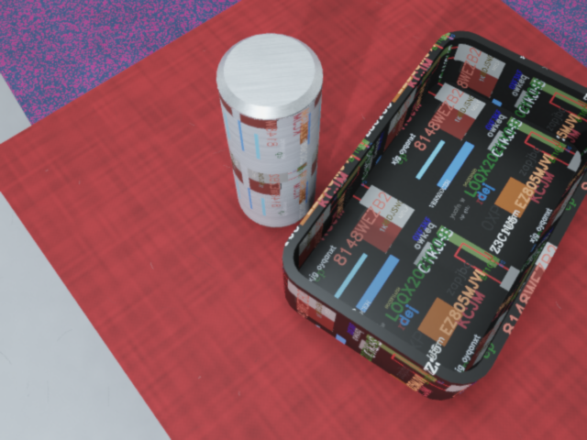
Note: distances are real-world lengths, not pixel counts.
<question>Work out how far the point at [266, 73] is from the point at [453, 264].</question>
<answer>180 millimetres.</answer>
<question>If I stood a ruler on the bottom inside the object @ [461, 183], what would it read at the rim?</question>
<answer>47 millimetres.</answer>
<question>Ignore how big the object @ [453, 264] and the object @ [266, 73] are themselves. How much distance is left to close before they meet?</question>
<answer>12 millimetres.</answer>
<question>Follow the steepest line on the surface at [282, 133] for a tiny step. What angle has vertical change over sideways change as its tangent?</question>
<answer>90 deg.</answer>
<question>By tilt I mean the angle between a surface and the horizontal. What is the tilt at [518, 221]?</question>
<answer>0 deg.</answer>
